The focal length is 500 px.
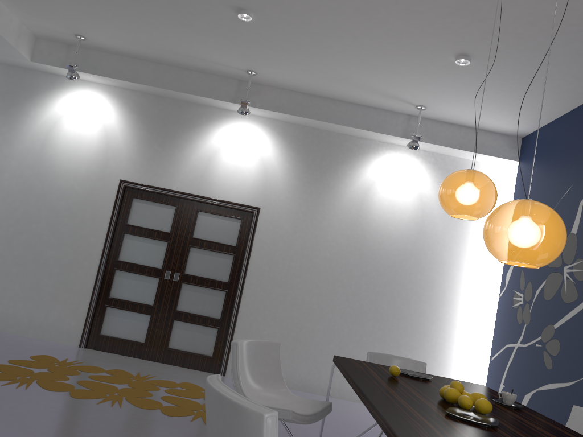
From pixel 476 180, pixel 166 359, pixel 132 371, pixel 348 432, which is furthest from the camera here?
pixel 166 359

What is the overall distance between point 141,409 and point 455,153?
181 inches

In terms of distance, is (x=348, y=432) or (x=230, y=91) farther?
(x=230, y=91)

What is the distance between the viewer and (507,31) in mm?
3976

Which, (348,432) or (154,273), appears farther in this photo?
(154,273)

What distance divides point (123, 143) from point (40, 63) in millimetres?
1327

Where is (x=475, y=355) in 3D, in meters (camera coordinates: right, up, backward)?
(2.23, -1.66, -6.12)

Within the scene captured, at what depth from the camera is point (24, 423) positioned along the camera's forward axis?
3.30 metres

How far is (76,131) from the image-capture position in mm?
6270

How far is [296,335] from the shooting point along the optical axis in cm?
607

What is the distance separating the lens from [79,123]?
20.6 feet

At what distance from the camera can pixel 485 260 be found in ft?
20.6

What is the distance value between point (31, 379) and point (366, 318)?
3621mm

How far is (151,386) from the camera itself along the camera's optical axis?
191 inches

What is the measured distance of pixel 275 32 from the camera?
4.76 metres

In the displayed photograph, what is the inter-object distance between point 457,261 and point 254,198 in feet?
8.62

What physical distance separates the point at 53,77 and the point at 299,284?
13.2 ft

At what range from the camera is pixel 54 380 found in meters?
4.40

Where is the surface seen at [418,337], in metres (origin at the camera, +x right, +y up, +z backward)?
(1.54, -1.44, -6.12)

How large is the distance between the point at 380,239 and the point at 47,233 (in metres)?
4.05

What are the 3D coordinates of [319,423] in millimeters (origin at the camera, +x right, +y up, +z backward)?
(265, -1927, -4741)

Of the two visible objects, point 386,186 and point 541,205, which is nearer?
point 541,205

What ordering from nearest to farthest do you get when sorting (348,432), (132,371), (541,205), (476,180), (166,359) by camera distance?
(541,205), (476,180), (348,432), (132,371), (166,359)
